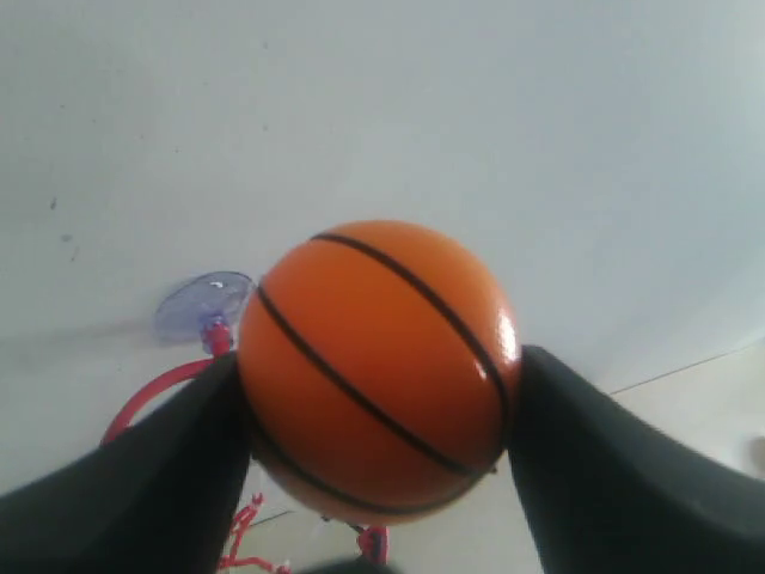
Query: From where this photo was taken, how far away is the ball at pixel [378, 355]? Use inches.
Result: Maybe 3.9 in.
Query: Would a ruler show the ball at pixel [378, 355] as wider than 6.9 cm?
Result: no
